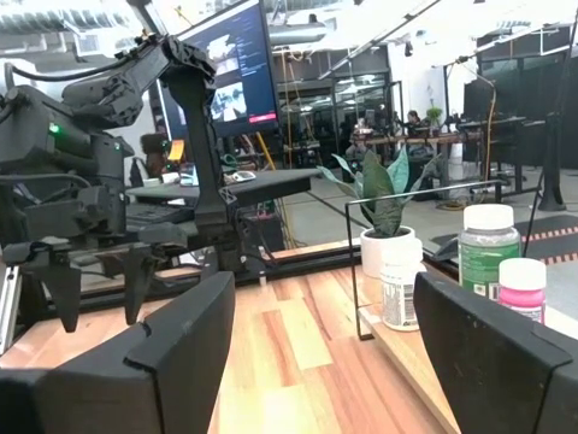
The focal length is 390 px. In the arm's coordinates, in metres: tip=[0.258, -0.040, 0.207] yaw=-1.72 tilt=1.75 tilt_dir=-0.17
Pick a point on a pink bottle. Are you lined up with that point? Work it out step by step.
Pink bottle: at (520, 271)
Where the gripper would land if lowered straight down: below the picture
Offset right in the picture ~ 0.187 m
Offset up in the picture ~ 0.233 m
Picture right, in the arm's axes = (cos(yaw), sin(yaw)) = (cos(-1.72), sin(-1.72)) = (-0.149, -0.989)
Picture up, in the arm's axes = (-sin(yaw), cos(yaw)) = (0.989, -0.149)
Move = offset right * picture right + offset up * picture up = 0.187 * (-0.149, -0.989) + 0.233 * (0.989, -0.149) = (0.203, -0.220) m
Goal = tip + move = (0.258, -0.040) + (0.203, -0.220) = (0.461, -0.260) m
Length of the move = sqrt(0.203**2 + (-0.220)**2) = 0.299 m
Lined up (within 0.02 m)? 0.299 >= 0.02, so no
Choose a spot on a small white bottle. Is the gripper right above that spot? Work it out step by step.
Small white bottle: at (403, 265)
Where the gripper would land if lowered straight down: below the picture
Offset right in the picture ~ 0.095 m
Offset up in the picture ~ 0.287 m
Picture right, in the arm's axes = (cos(yaw), sin(yaw)) = (cos(-1.72), sin(-1.72)) = (-0.149, -0.989)
Picture up, in the arm's axes = (-sin(yaw), cos(yaw)) = (0.989, -0.149)
Move = offset right * picture right + offset up * picture up = 0.095 * (-0.149, -0.989) + 0.287 * (0.989, -0.149) = (0.270, -0.137) m
Goal = tip + move = (0.258, -0.040) + (0.270, -0.137) = (0.528, -0.177) m
Length of the move = sqrt(0.270**2 + (-0.137)**2) = 0.303 m
Lined up (within 0.02 m)? 0.303 >= 0.02, so no
